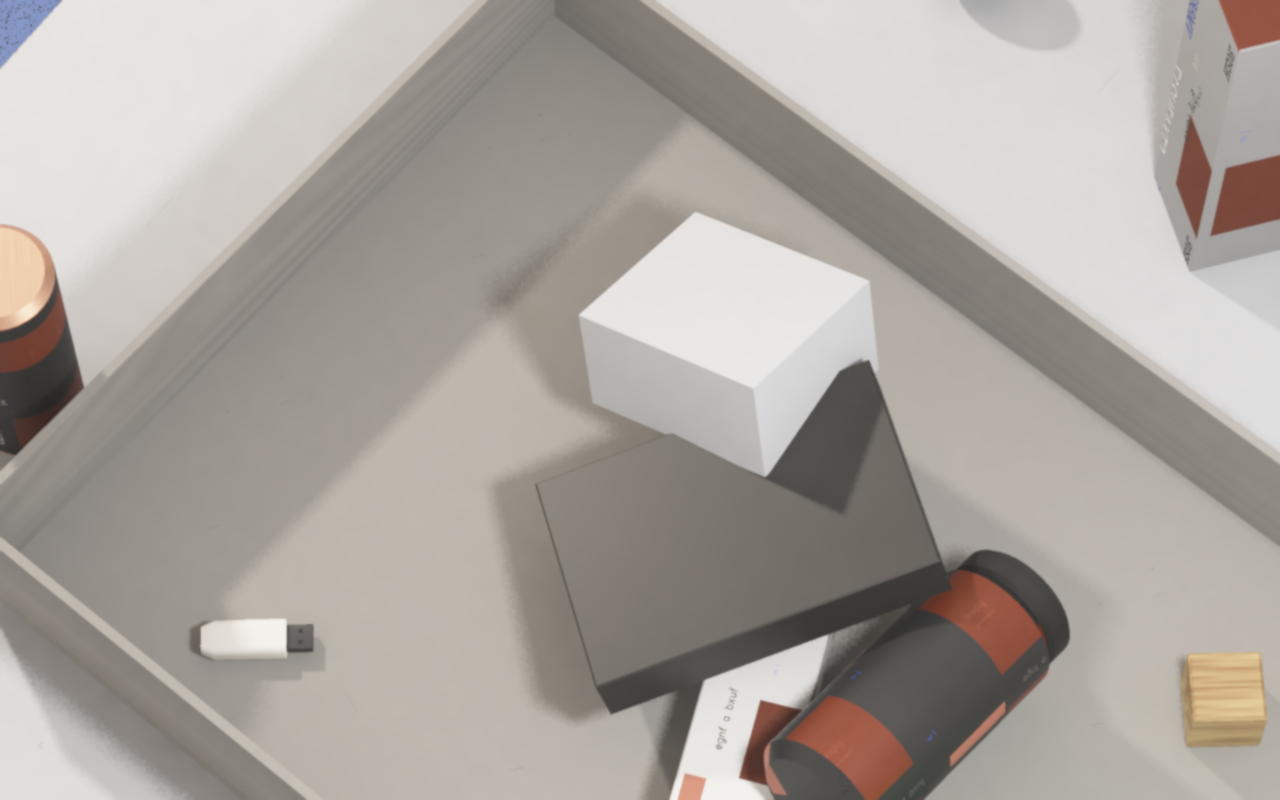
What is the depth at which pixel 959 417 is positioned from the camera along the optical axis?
83.24 inches

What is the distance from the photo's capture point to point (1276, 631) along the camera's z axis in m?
2.066

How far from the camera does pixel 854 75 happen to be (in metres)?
2.200

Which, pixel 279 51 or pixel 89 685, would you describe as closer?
pixel 89 685

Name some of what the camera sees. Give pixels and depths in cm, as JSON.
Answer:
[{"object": "box", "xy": [725, 340], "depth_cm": 200.9}]

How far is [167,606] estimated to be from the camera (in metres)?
2.072

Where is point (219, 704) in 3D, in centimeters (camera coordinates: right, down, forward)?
(-18.8, 13.6, 205.1)

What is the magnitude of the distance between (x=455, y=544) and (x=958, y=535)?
229 mm

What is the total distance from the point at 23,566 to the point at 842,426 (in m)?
0.364

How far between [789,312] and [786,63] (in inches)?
8.72

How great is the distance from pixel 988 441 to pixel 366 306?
0.974ft

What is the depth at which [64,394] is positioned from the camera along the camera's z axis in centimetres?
207.3

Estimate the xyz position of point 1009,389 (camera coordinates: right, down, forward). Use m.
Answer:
(0.171, -0.005, 2.121)

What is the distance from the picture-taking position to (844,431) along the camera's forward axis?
2.019m

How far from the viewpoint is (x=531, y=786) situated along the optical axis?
2033 millimetres

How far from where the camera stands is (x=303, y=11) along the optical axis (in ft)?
7.270

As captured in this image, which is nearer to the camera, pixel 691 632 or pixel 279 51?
pixel 691 632
